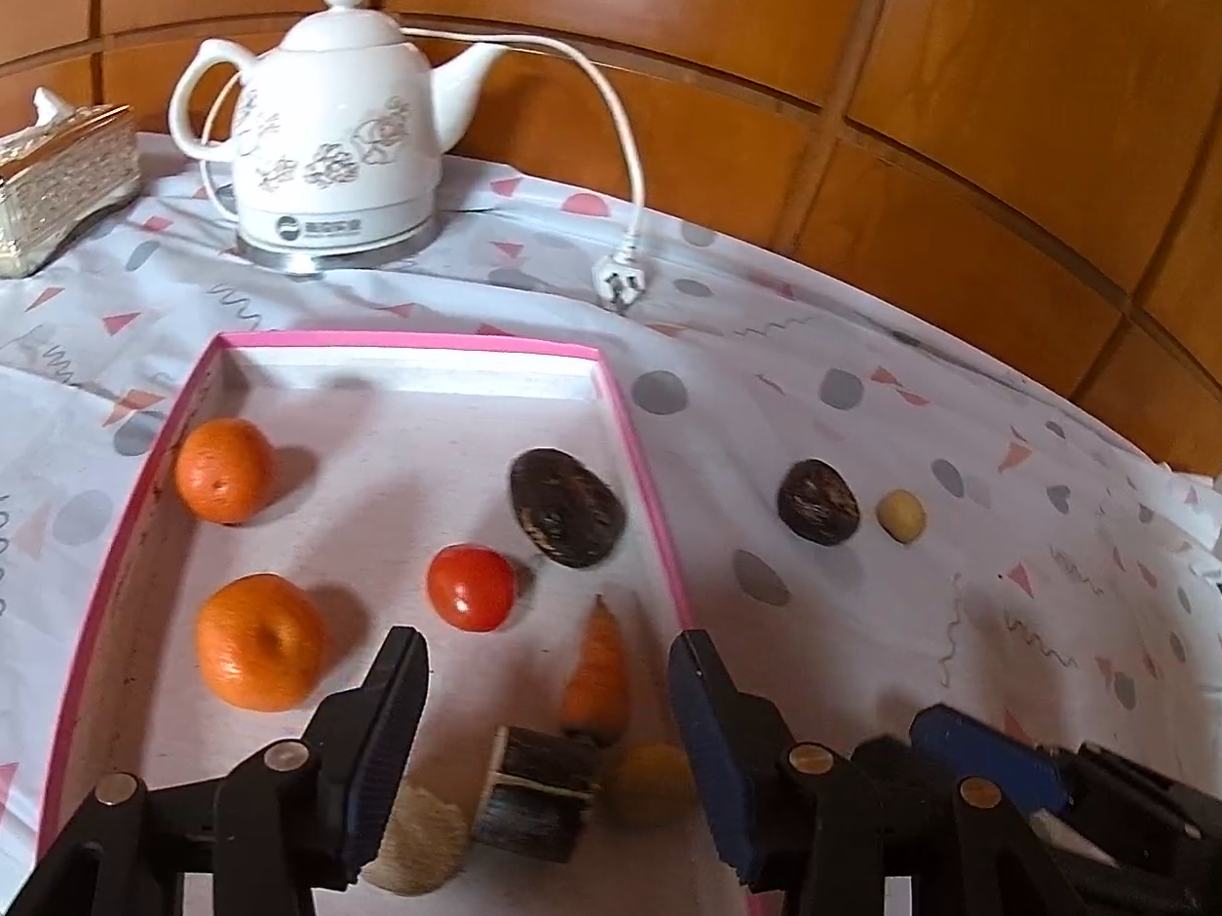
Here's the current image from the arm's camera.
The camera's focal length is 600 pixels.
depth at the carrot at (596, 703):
169 millimeters
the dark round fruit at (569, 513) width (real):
47 millimeters
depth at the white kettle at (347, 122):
293 millimeters
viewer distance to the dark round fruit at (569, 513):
206 millimeters
